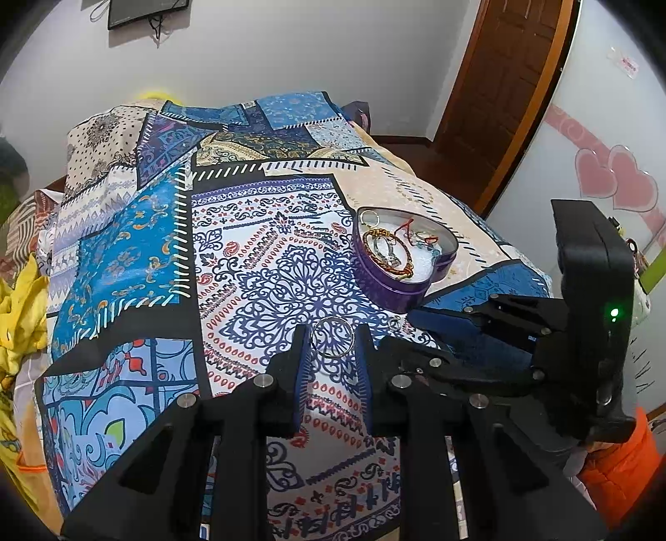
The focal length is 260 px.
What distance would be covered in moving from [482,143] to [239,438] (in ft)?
6.742

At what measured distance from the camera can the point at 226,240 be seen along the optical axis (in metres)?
0.218

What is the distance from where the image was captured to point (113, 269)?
0.514 ft

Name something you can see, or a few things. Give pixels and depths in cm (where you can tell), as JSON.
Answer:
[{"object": "patchwork bedspread", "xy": [258, 258], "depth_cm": 21.4}, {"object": "thin silver bangle", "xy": [332, 337]}, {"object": "small silver ring", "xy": [392, 323]}, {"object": "brown door", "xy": [504, 96], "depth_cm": 115.2}, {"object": "purple heart-shaped tin", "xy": [377, 280], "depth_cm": 18.9}]

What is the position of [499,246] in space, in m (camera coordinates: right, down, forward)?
(0.216, -0.029, 0.283)

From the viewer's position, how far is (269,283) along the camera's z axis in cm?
19.8

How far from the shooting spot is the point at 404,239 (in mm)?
234

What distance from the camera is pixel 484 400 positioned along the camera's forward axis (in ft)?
0.209

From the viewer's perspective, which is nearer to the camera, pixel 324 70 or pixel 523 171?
pixel 523 171

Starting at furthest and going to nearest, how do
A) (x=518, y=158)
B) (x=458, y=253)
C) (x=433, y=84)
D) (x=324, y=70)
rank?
(x=433, y=84), (x=324, y=70), (x=518, y=158), (x=458, y=253)

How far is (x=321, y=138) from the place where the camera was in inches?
22.58

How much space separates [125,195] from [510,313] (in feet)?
1.630

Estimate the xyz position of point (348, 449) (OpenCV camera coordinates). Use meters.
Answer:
(0.008, 0.101, 0.117)

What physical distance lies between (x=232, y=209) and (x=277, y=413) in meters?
0.217

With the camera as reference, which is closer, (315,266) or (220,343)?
(220,343)

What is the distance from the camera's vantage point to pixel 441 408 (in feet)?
0.214

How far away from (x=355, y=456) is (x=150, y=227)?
0.251m

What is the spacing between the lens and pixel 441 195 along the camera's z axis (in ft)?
1.107
